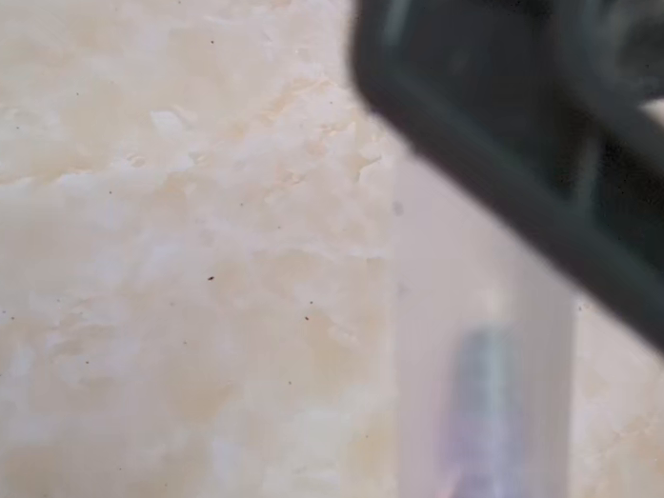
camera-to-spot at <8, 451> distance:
26 centimetres
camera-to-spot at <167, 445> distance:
27 centimetres
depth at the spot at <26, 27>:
39 centimetres
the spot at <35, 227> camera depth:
32 centimetres
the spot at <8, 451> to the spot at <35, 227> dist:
10 centimetres
